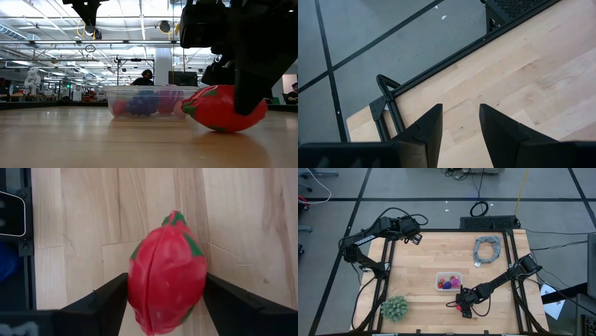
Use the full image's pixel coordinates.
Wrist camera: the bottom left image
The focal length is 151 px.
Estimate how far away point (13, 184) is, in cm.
17.2
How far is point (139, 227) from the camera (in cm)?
12.9
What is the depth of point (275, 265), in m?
0.098
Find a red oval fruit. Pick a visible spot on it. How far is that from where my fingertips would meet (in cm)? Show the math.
Where the fingertips would meet: at (164, 278), depth ~ 10.9 cm
Red oval fruit: at (167, 273), depth ~ 8.0 cm
Forward = object depth - fingertip depth = 8.0 - 10.9 = -2.9 cm
Right of the fingertips ~ -0.1 cm
Down from the fingertips ~ -0.8 cm
Straight-line distance = sqrt(forward**2 + right**2 + down**2) = sqrt((-2.9)**2 + (-0.1)**2 + (-0.8)**2) = 3.0 cm
